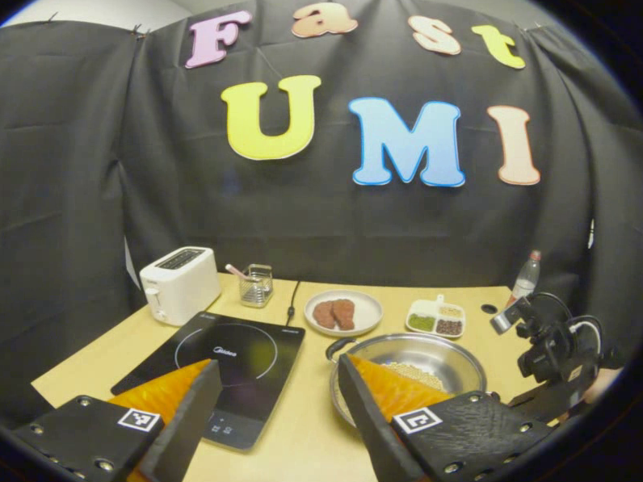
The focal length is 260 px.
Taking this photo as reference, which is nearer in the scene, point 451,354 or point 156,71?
point 451,354

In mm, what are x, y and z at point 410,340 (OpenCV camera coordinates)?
(195, 235, 488)

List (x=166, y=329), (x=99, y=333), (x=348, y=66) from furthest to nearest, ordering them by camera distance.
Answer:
1. (x=99, y=333)
2. (x=348, y=66)
3. (x=166, y=329)

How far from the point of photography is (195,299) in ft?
2.05

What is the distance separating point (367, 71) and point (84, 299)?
1.47m

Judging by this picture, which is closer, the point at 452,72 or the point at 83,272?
the point at 452,72

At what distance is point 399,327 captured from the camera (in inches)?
24.53

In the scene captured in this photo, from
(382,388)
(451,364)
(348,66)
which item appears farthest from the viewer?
(348,66)

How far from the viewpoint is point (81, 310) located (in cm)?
68.8

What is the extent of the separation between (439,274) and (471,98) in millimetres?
712

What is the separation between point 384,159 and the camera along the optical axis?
76.4 cm

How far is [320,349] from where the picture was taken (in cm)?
53.7

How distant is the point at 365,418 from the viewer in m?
0.09

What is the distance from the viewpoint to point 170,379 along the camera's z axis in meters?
0.11

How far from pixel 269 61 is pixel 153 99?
547 mm

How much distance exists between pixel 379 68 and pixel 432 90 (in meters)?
0.20

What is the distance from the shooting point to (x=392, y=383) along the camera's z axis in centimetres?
11.4

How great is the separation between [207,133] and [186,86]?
28.4 centimetres

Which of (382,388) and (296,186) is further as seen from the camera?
(296,186)

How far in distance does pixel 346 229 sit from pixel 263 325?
0.45 metres

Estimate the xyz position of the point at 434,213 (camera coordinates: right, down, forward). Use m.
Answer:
(0.377, -0.099, 0.797)

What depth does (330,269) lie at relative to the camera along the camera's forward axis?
898 millimetres

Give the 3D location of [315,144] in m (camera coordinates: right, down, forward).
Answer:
(-0.011, -0.349, 0.770)
